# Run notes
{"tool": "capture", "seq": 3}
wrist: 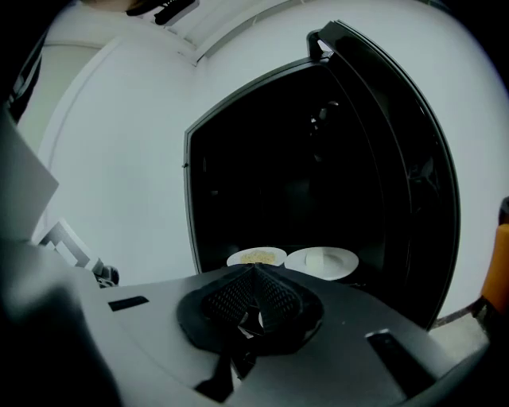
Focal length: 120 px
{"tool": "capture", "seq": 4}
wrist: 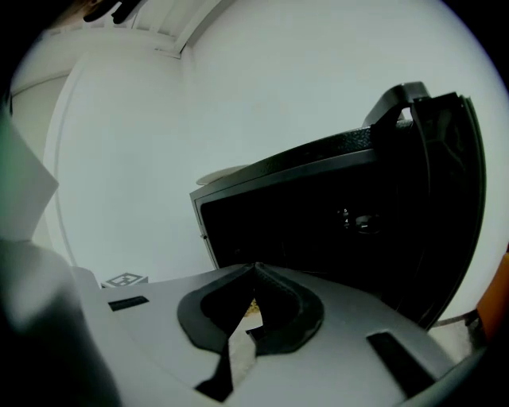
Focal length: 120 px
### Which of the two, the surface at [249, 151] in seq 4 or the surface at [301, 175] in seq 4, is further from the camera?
the surface at [249, 151] in seq 4

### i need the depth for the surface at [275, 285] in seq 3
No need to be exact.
3 inches

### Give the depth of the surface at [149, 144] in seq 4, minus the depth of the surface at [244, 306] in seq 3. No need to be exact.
20 inches

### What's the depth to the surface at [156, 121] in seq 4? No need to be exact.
24 inches

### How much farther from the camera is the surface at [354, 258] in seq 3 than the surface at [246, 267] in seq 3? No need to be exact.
4 inches

